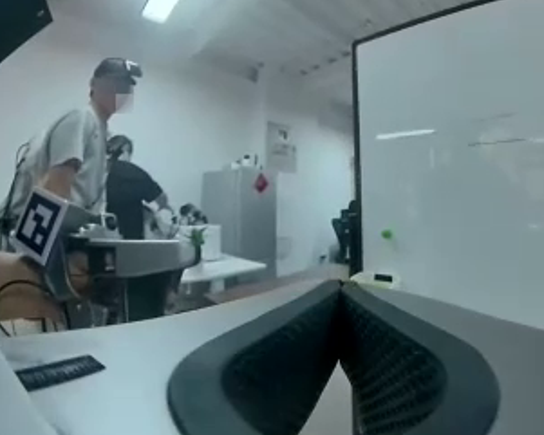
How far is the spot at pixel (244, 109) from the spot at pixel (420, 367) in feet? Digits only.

13

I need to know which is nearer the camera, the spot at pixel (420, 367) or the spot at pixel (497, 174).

spot at pixel (420, 367)

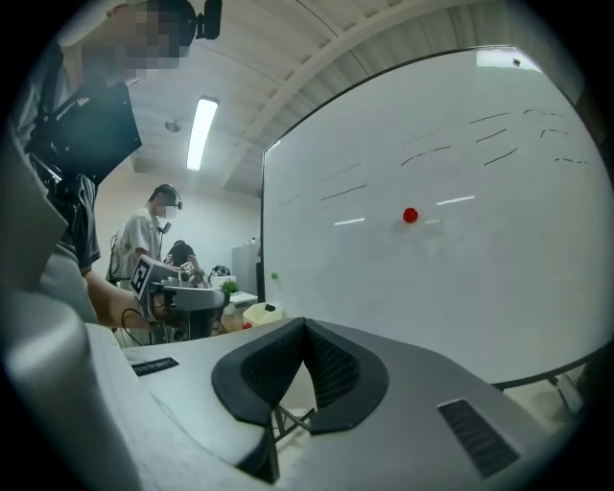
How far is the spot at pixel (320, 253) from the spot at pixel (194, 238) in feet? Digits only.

10

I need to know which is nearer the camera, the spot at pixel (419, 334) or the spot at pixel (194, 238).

spot at pixel (419, 334)

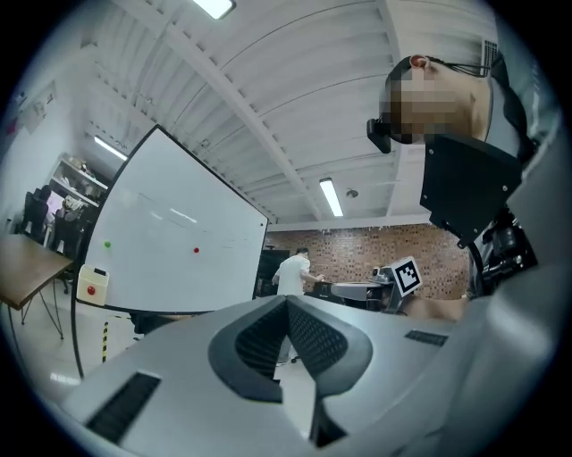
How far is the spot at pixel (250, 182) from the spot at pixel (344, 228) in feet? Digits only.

10

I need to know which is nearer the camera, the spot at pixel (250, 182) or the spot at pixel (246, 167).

spot at pixel (246, 167)

